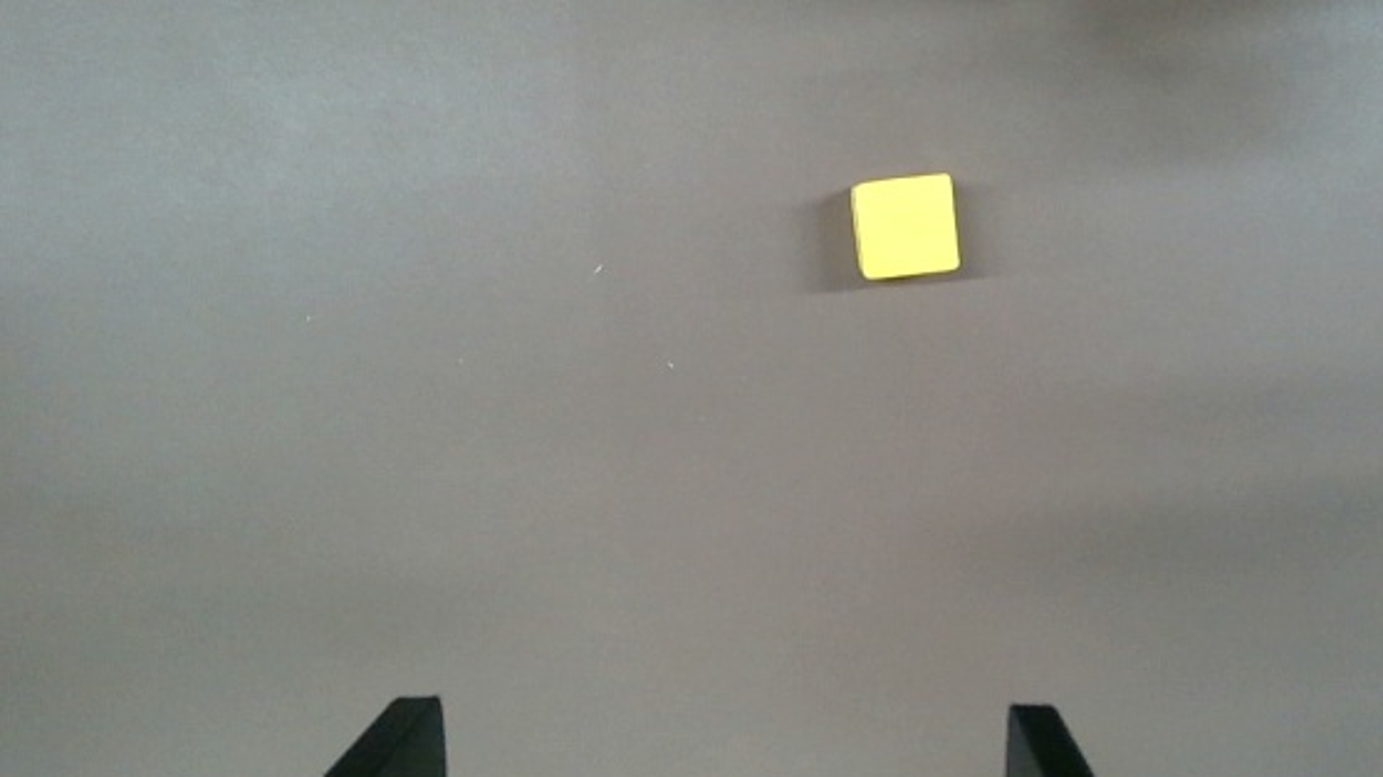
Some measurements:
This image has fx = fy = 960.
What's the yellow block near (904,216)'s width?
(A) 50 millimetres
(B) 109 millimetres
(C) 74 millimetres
A
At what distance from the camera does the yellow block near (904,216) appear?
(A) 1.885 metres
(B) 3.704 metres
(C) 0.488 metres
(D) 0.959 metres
C
